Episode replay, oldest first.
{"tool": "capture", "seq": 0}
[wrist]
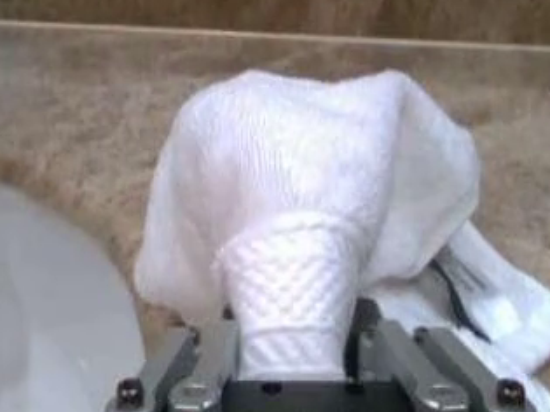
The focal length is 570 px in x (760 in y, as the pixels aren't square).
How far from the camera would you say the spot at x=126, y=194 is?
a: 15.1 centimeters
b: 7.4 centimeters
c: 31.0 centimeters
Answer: c: 31.0 centimeters
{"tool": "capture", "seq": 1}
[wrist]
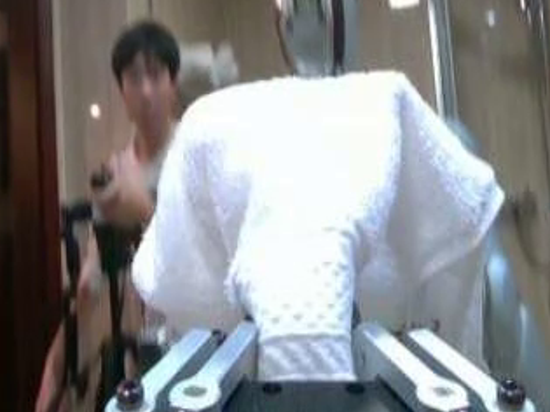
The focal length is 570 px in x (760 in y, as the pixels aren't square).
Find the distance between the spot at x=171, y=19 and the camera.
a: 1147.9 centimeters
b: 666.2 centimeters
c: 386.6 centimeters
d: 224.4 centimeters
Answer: d: 224.4 centimeters
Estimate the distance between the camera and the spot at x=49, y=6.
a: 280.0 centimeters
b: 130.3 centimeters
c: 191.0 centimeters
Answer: c: 191.0 centimeters
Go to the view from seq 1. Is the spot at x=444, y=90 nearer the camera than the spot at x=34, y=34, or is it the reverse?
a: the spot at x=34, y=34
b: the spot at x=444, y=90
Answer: a: the spot at x=34, y=34
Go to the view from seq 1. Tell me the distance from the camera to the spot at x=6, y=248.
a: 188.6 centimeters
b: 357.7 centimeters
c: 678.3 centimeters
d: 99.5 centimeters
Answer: a: 188.6 centimeters
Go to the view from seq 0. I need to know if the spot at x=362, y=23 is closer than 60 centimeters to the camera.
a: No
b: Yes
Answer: b: Yes
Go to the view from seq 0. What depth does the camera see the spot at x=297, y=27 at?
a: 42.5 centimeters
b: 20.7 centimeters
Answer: a: 42.5 centimeters
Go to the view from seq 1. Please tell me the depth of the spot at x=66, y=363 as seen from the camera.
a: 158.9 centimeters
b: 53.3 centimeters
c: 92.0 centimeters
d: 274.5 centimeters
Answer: a: 158.9 centimeters
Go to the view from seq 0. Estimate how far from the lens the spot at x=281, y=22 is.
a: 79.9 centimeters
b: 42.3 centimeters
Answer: b: 42.3 centimeters
